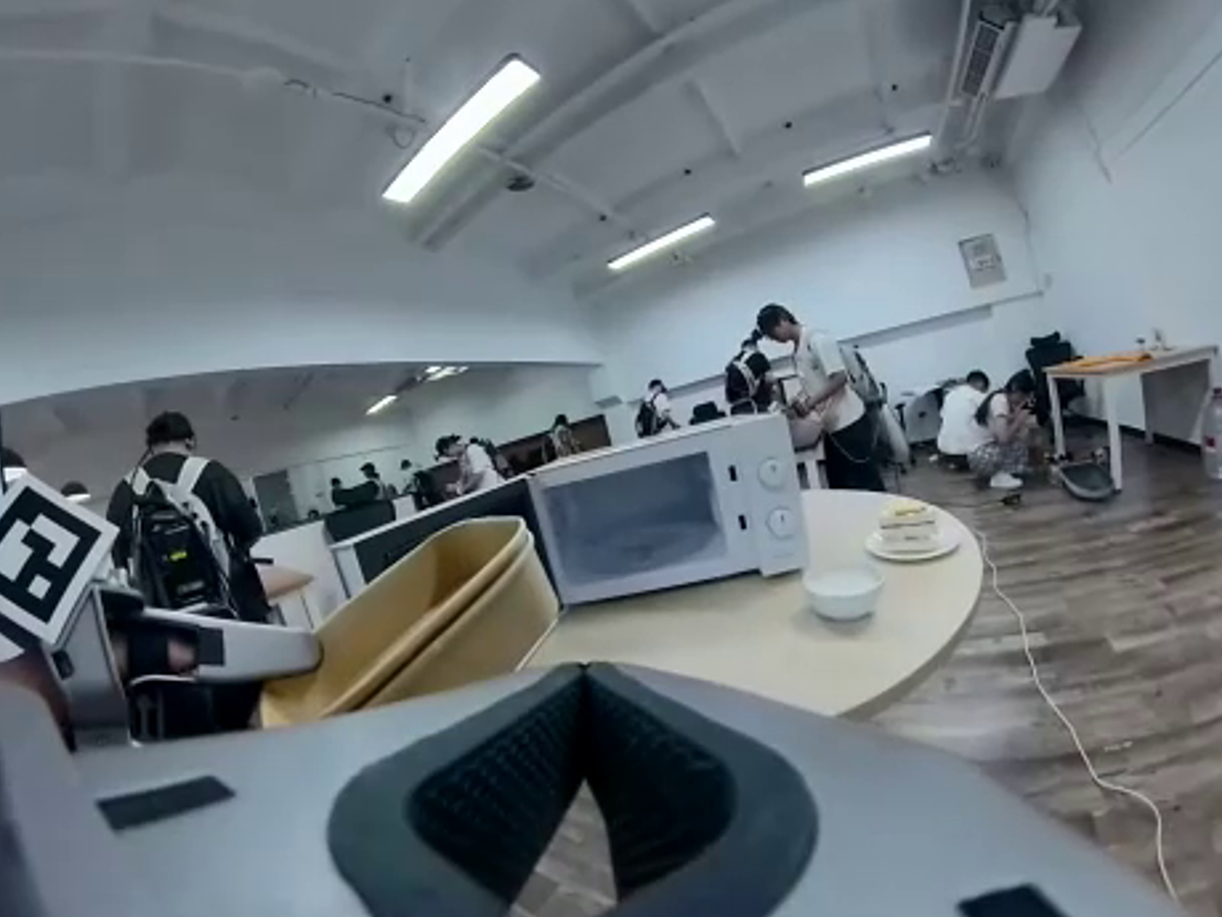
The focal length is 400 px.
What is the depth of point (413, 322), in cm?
334.3
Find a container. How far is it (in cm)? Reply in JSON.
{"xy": [460, 615], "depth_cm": 16.2}
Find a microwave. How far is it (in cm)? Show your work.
Pixel: (689, 506)
Endpoints: (655, 437), (679, 587)
Size in the image = √((679 − 655)² + (587 − 437)²) = 152 px
Physical size ≈ 24.2 cm
Distance = focal length × physical size / size in the image = 400 × 24.2 / 152 = 63.7 cm
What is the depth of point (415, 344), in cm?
334.2
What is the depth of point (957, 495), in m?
2.41
